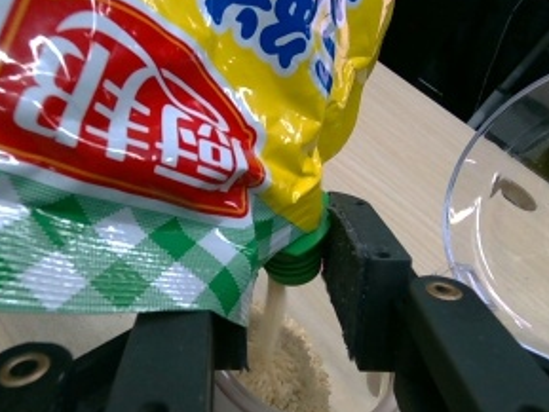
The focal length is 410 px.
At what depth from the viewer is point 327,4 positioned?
8.1cm

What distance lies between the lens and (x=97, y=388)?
63 mm

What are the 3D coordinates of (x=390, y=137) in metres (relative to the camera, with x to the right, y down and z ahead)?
(0.115, -0.068, 0.417)

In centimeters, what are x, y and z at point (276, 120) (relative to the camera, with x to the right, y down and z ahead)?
(0.0, -1.6, 7.6)

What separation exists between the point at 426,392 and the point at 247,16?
7.1 centimetres

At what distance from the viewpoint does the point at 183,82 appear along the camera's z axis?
0.064 metres

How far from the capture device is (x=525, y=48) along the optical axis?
61.53 inches

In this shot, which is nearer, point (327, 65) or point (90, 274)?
point (90, 274)

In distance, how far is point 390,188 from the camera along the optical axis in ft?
1.155

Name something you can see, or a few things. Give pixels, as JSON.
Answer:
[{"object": "small clear jar", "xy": [297, 390]}]

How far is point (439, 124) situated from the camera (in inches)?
19.19

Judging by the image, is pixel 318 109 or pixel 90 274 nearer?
pixel 90 274

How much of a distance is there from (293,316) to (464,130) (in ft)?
1.257

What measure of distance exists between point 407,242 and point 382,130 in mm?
150

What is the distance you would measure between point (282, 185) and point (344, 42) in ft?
0.125

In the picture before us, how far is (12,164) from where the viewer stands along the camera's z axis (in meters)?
0.050

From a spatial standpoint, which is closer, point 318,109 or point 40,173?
point 40,173

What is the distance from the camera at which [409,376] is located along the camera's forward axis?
0.251 ft
